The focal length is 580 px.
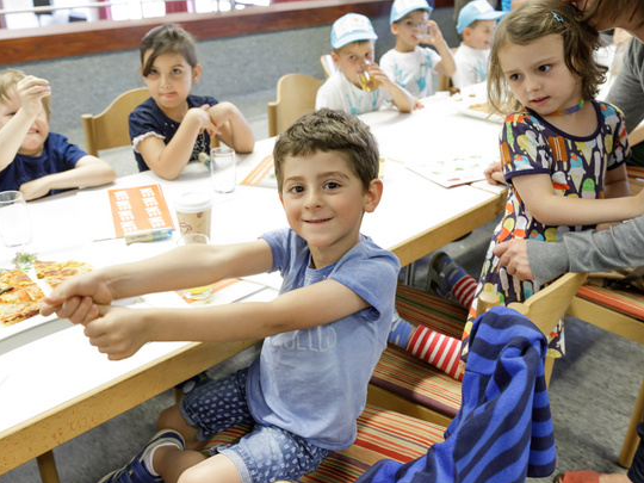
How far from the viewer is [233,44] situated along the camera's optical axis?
15.6 ft

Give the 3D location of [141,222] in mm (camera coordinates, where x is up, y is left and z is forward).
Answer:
(52, 487, 1549)

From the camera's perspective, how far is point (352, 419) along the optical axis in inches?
44.9

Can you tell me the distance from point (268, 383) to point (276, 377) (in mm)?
54

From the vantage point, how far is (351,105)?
2566 millimetres

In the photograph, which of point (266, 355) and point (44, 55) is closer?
point (266, 355)

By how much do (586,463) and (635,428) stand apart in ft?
0.59

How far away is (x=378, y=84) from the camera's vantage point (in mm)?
2444

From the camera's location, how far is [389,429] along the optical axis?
125 centimetres

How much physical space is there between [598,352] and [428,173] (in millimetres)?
1095

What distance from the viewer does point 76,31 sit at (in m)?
3.85

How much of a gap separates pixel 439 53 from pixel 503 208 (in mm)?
1723

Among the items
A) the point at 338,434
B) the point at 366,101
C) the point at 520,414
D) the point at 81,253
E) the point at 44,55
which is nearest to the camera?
the point at 520,414

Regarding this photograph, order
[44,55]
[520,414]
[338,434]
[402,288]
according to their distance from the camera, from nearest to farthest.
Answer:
1. [520,414]
2. [338,434]
3. [402,288]
4. [44,55]

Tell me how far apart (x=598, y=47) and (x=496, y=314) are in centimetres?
85

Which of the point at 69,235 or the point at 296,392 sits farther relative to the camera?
the point at 69,235

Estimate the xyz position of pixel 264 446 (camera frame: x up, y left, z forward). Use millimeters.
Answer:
(-390, 110, 1101)

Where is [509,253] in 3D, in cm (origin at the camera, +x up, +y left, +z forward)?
(-3, -44, 136)

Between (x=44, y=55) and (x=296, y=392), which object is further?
(x=44, y=55)

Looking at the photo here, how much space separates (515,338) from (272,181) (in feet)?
4.01

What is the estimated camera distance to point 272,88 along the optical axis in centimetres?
520

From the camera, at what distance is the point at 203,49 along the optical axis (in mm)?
4561

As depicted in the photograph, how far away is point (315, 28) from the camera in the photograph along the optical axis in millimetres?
5292
